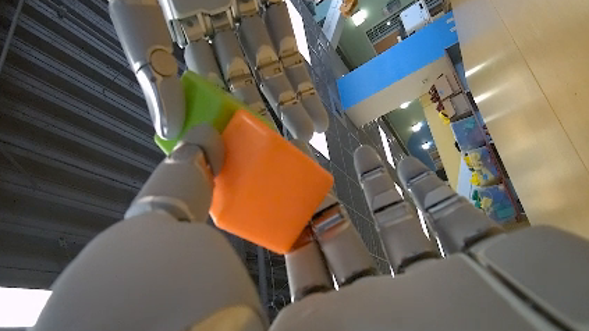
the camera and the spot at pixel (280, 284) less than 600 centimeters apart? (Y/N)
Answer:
Y
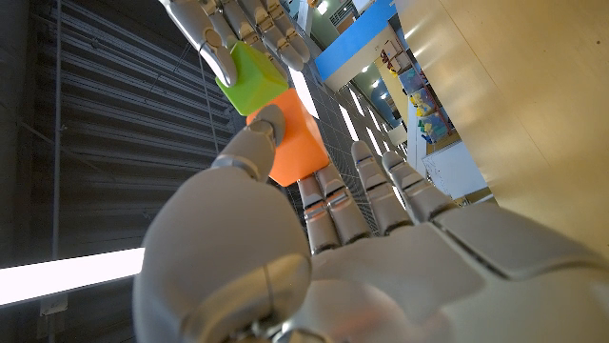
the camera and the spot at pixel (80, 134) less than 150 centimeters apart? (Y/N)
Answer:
N
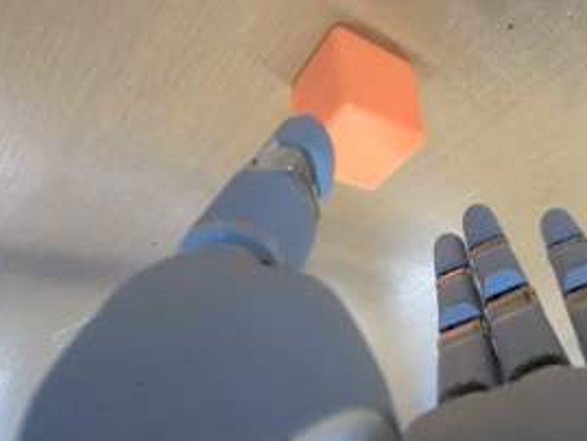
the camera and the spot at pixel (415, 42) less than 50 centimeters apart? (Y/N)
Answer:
Y
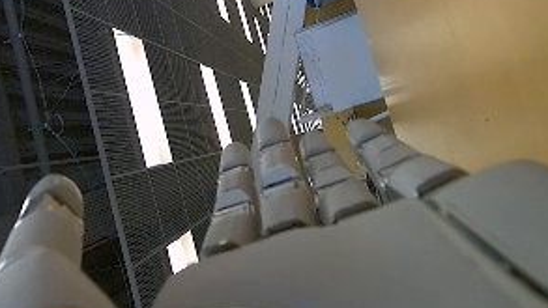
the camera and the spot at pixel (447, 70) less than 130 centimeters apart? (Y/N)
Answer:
Y
